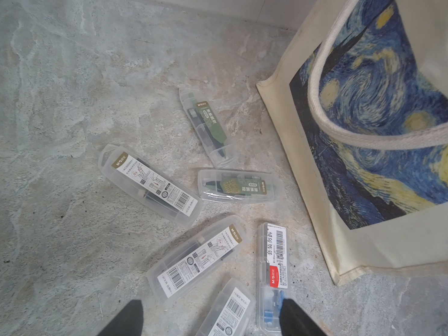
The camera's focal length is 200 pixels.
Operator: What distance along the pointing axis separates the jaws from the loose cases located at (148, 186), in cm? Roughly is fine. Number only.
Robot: 17
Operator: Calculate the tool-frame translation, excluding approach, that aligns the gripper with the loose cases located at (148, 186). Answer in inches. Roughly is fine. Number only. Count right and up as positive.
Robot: [-3, -1]
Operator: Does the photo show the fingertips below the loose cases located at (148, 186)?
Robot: yes
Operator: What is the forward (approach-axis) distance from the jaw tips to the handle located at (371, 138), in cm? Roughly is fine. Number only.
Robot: 12
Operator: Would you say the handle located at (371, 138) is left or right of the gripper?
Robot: right
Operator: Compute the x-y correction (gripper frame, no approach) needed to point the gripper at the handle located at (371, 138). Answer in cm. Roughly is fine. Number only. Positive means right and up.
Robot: [14, 5]
